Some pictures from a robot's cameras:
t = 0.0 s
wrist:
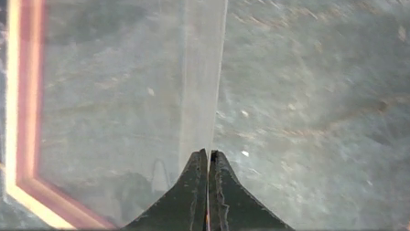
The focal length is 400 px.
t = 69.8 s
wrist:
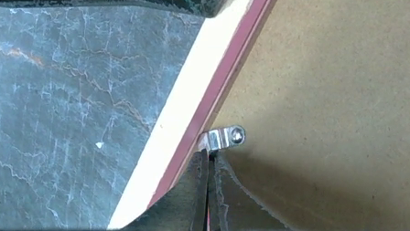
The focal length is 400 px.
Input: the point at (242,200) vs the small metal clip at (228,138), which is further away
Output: The small metal clip at (228,138)
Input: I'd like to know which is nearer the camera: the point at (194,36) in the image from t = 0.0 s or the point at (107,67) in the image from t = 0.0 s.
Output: The point at (194,36) in the image from t = 0.0 s
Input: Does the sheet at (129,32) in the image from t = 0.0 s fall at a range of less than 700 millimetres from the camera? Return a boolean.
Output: True
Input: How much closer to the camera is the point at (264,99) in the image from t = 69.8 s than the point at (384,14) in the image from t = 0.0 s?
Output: 38 millimetres
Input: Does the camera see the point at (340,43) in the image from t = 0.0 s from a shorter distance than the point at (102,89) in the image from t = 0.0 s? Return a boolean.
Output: True
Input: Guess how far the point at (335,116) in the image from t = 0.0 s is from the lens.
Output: About 200 millimetres
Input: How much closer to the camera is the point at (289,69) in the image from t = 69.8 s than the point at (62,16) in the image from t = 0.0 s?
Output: 177 millimetres
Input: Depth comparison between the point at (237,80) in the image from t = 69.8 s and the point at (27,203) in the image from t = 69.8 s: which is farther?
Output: The point at (27,203) in the image from t = 69.8 s
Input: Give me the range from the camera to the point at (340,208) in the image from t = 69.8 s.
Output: About 123 millimetres
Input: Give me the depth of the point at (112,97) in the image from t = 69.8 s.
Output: About 213 millimetres
